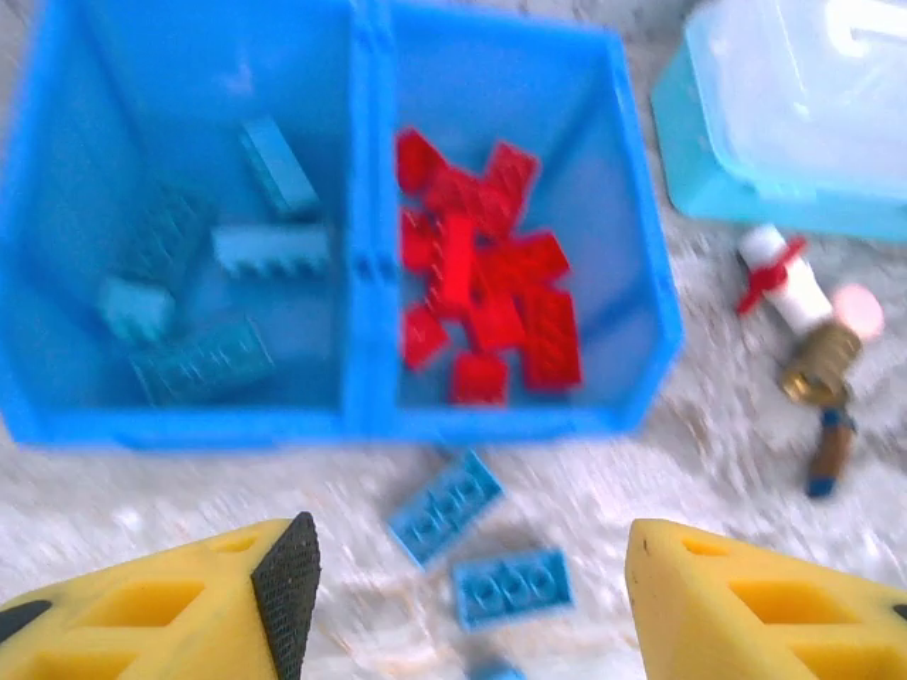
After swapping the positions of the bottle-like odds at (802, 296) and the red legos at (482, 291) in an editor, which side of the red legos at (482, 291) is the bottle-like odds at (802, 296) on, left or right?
Left
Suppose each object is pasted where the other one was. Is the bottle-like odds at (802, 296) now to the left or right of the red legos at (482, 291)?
Left
